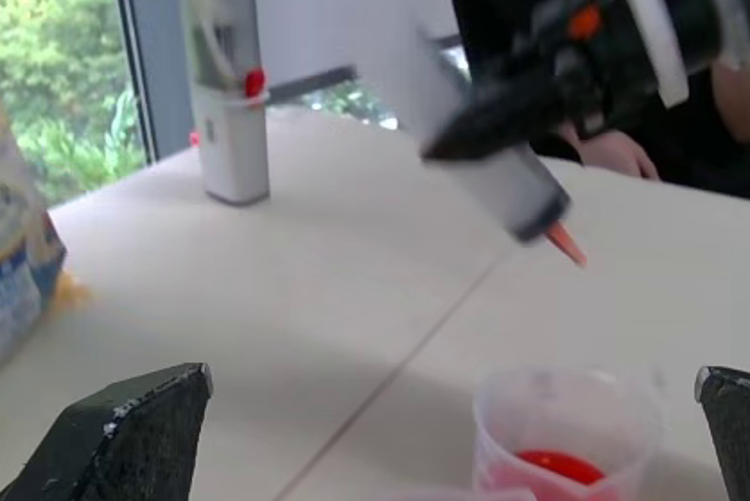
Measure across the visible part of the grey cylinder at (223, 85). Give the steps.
Real size ≈ 6.1 cm
Edges: (193, 89), (266, 81)
Size in the image = √((266 − 193)² + (89 − 81)²) = 73 px
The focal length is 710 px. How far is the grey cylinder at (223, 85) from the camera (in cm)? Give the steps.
Depth = focal length × real size ÷ size in the image = 710 × 6.1 ÷ 73 = 59.3 cm
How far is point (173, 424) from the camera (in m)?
0.086
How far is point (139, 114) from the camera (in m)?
1.029
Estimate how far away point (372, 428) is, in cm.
39.0
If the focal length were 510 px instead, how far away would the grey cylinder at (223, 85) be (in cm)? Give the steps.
Depth = focal length × real size ÷ size in the image = 510 × 6.1 ÷ 73 = 42.6 cm
